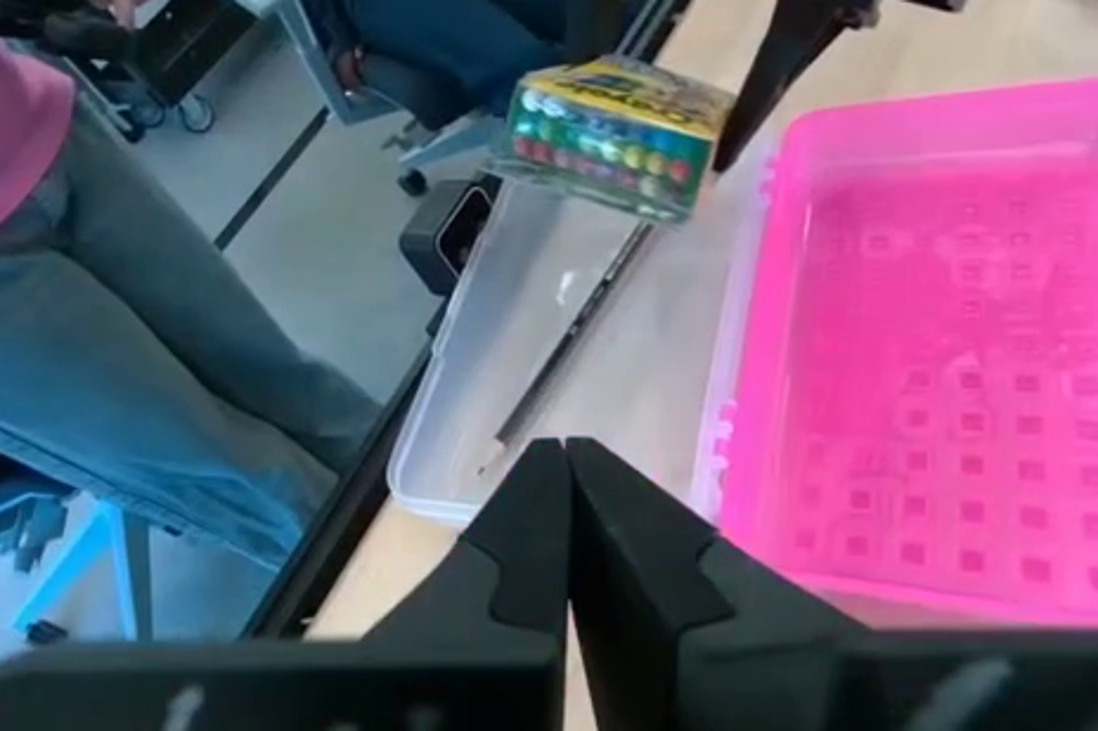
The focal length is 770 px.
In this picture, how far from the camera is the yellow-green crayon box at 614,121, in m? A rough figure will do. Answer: It's roughly 0.25m from the lens.
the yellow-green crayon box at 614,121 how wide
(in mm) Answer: Probably around 69mm.
